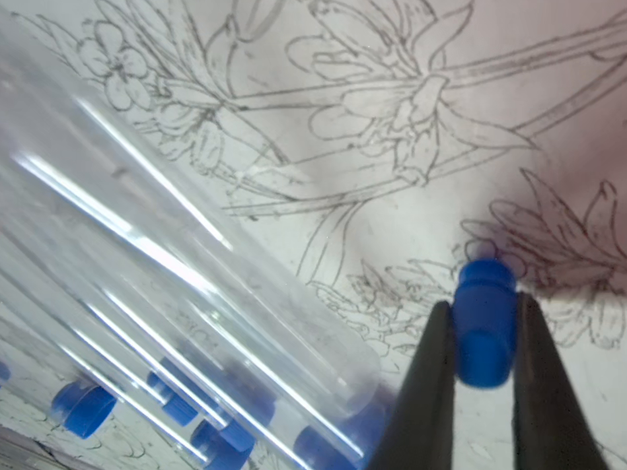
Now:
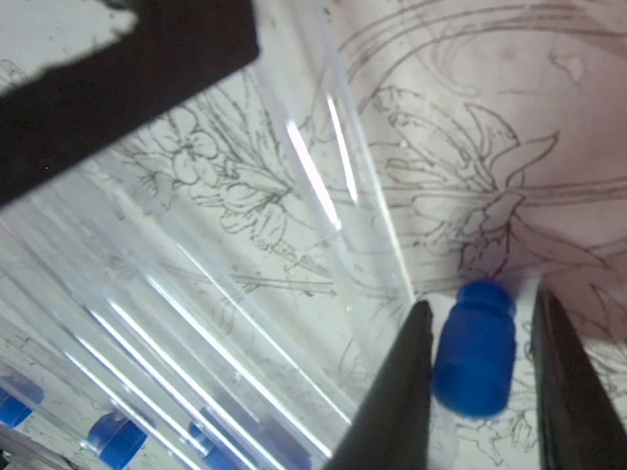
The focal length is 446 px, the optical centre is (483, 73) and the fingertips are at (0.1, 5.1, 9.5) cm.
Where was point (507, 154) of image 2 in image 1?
[427, 32]
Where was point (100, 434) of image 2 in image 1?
[64, 402]
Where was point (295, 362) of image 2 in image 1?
[251, 297]
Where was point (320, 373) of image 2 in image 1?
[277, 305]
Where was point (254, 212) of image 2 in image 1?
[191, 133]
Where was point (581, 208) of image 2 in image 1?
[503, 84]
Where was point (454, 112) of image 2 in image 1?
out of view
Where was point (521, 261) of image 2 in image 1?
[452, 152]
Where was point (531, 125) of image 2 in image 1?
out of view
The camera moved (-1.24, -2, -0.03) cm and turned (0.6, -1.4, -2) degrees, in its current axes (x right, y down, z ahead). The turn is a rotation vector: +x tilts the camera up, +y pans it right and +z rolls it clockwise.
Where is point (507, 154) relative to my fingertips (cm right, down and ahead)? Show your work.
Match in image 1: (427, 32)
Lens distortion: small
Corrected for the turn = (427, 32) rotated by (-0.6, 1.4, 2) degrees = (439, 35)
Disparity in y = 35 - 154 = -119 px
Pixels from centre = 35 - 73 = -38 px
Depth = (focal length * move down - pixels from centre * move ahead) / disparity = (446 * (-2) - (-38) * (-0.03)) / (-119) = (-892 - 1.14) / (-119) = -893.14 / (-119) = 7.5 cm
Right of the camera = (x - centre x) * depth / focal length = (507 - 483) * 7.5 / 446 = 0.4 cm
Down from the camera = (y - centre y) * depth / focal length = (154 - 73) * 7.5 / 446 = 1.4 cm
From the fingertips = (right, down, depth) - fingertips = (0.4, 1.4, 7.5) - (0.1, 5.1, 9.5) = (0.3, -3.7, -2.0) cm
Between the fingers? no
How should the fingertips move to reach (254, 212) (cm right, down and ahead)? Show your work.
Match in image 1: (191, 133)
Lens distortion: small
Corrected for the turn = (191, 133) rotated by (-0.6, 1.4, 2) degrees = (204, 127)
Disparity in y = 127 - 212 = -85 px
Pixels from centre = 127 - 73 = 54 px
Depth = (focal length * move down - pixels from centre * move ahead) / disparity = (446 * (-2) - 54 * (-0.03)) / (-85) = (-892 - (-1.62)) / (-85) = -890.38 / (-85) = 10.5 cm
Right of the camera ≈ -5.4 cm
Down from the camera ≈ 3.0 cm
From the fingertips = (right, down, depth) - fingertips = (-5.4, 3.0, 10.5) - (0.1, 5.1, 9.5) = (-5.5, -2.1, 1.0) cm
Between the fingers? no
